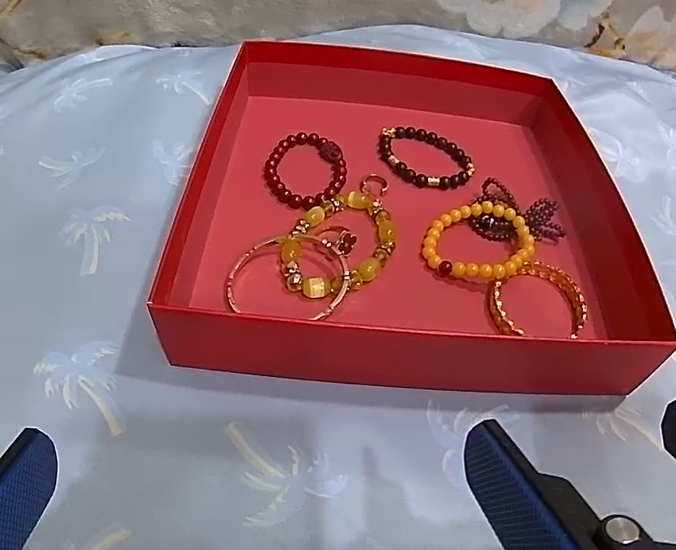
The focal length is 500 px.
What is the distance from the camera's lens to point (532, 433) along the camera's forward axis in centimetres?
21.5

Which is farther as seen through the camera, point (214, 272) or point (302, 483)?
point (214, 272)

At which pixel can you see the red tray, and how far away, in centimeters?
(407,357), 20.3 centimeters

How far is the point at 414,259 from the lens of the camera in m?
0.281

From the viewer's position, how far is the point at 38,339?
21.6 cm

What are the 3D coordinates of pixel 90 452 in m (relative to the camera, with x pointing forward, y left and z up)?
(0.184, 0.103, -0.076)

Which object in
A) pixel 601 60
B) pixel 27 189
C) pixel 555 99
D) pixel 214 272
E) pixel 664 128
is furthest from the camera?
pixel 601 60

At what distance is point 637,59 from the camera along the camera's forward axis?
19.51 inches

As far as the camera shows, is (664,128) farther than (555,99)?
Yes

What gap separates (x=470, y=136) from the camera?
0.366 metres

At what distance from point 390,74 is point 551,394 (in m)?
0.252

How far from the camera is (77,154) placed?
1.011 ft

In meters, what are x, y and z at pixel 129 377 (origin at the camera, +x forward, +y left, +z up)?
(0.212, 0.094, -0.047)

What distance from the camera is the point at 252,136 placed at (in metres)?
0.340

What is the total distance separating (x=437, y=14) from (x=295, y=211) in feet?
1.023

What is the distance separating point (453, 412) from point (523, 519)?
5.59 inches

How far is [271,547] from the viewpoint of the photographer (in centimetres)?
17.1

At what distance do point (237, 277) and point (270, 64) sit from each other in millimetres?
183
